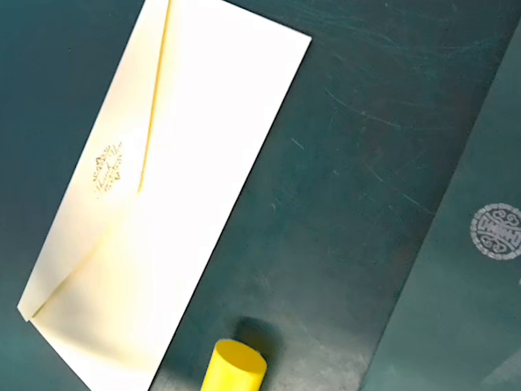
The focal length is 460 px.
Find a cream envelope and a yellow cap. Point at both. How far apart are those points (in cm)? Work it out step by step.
Cream envelope: at (209, 63), depth ≈ 25.6 cm
Yellow cap: at (236, 372), depth ≈ 20.9 cm
Difference across the image ≈ 14.3 cm
Depth difference = 25.6 - 20.9 = 4.7 cm
Distance = √(difference across the image² + depth difference²) = √(14.3² + 4.7²) = 15.1 cm
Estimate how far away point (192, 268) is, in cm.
24.8
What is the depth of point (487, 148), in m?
0.188
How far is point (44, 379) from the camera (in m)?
0.291
